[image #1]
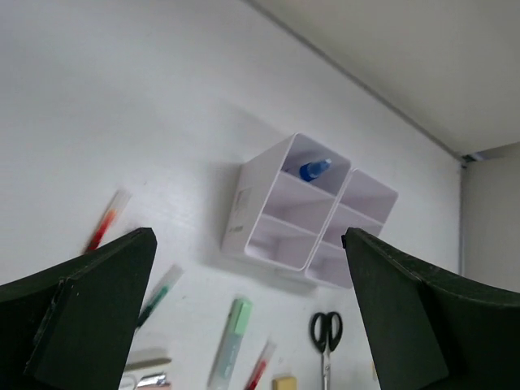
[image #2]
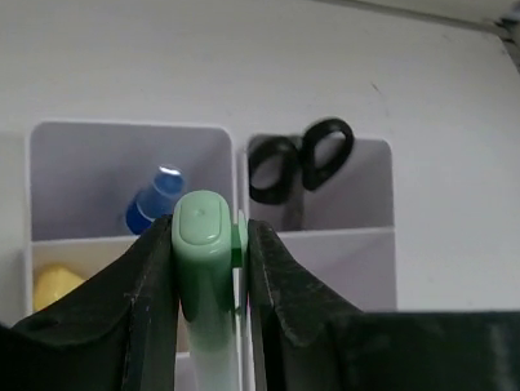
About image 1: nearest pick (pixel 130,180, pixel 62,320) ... pixel 62,320
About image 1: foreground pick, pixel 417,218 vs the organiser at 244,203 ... organiser at 244,203
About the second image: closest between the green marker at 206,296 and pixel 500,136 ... green marker at 206,296
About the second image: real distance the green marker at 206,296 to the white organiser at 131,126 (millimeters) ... 121
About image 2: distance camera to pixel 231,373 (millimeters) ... 152
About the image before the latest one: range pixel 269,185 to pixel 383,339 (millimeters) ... 277
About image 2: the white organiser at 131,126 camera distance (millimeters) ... 225
